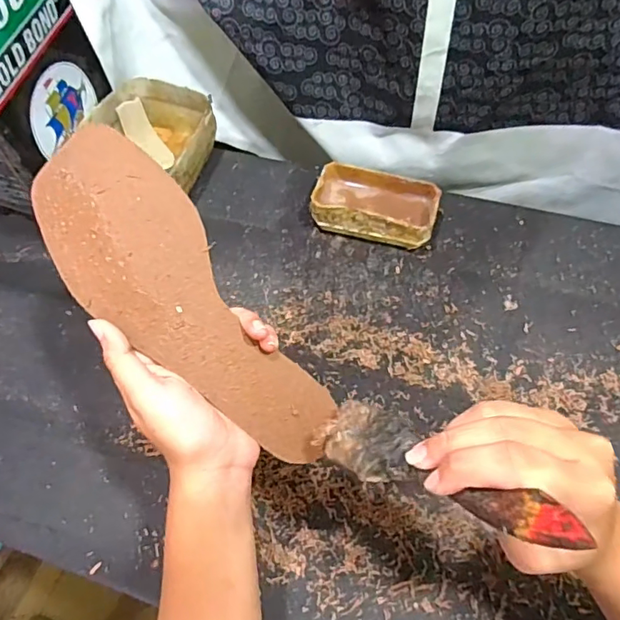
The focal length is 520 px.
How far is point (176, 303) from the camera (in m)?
0.294
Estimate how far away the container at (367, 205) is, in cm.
55.2
